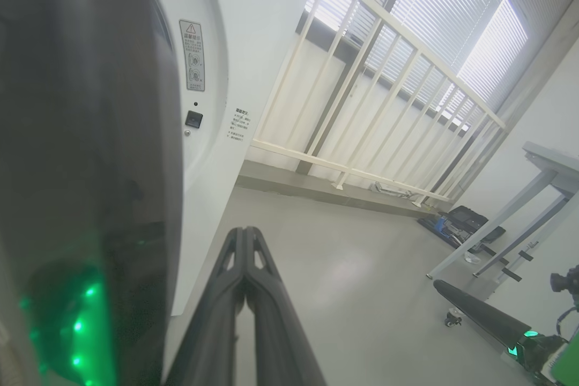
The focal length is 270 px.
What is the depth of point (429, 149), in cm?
175.1
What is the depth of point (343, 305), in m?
0.861
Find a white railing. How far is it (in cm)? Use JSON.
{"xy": [416, 148], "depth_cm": 170.8}
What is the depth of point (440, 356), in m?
0.822
